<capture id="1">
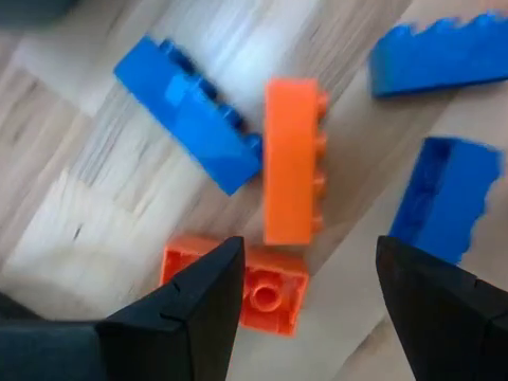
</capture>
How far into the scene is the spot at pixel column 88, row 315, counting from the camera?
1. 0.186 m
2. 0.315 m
1
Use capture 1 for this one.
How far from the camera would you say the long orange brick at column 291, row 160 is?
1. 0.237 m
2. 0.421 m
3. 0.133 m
3
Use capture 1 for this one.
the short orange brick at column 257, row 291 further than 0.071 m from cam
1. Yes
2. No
1
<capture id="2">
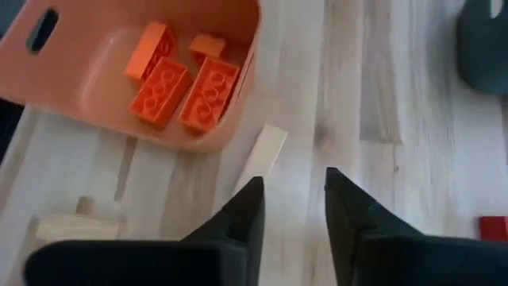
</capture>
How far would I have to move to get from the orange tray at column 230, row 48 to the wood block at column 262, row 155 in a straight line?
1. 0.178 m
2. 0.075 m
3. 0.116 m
3
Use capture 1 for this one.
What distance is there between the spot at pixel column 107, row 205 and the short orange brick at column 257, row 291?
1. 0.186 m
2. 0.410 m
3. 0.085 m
3
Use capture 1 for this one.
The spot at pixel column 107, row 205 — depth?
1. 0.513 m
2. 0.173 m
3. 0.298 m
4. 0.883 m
2
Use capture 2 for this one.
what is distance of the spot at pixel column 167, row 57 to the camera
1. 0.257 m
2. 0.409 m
1
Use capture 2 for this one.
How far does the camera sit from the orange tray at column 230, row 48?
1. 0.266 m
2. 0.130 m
1
